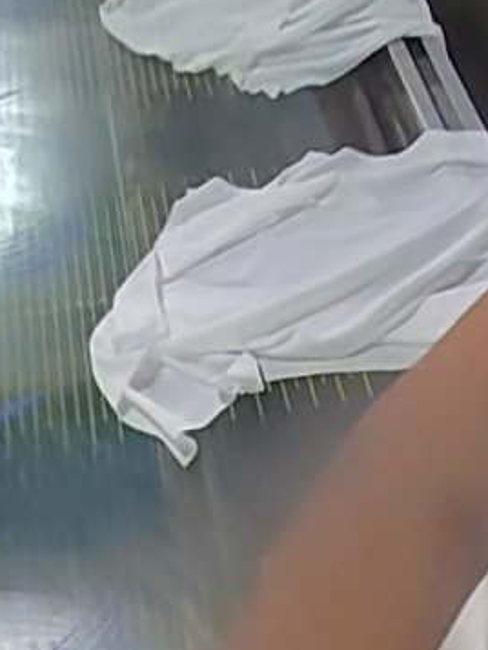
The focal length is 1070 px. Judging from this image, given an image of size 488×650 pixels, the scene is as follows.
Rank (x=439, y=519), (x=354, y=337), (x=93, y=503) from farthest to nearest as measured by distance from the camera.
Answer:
(x=354, y=337), (x=93, y=503), (x=439, y=519)

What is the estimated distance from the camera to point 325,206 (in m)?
0.910

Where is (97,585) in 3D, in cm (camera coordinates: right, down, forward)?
(-9.3, 16.6, 67.8)

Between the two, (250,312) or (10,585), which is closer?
(10,585)

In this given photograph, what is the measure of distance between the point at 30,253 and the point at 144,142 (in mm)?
180

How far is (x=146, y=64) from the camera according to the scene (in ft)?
3.506

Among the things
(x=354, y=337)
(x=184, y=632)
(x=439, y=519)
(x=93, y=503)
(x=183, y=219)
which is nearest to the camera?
(x=439, y=519)

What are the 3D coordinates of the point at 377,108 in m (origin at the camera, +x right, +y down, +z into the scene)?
(0.126, -0.202, 1.023)

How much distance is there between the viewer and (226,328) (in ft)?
2.635

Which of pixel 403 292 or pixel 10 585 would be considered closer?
pixel 10 585

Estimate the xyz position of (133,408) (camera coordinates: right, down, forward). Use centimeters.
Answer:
(-7.8, 6.0, 76.5)

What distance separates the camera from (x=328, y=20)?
1083 mm

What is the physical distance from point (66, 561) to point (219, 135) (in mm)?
461

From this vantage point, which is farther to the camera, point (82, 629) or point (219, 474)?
point (219, 474)

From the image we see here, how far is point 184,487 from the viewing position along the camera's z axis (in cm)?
72.6

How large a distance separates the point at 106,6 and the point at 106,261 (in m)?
0.337

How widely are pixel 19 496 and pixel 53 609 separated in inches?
3.87

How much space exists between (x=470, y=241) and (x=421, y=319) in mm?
73

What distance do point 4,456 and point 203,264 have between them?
0.221 m

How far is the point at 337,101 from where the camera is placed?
103.1 centimetres

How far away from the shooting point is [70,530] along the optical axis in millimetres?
710

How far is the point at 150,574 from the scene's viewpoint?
682mm

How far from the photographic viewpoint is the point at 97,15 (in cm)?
107.7
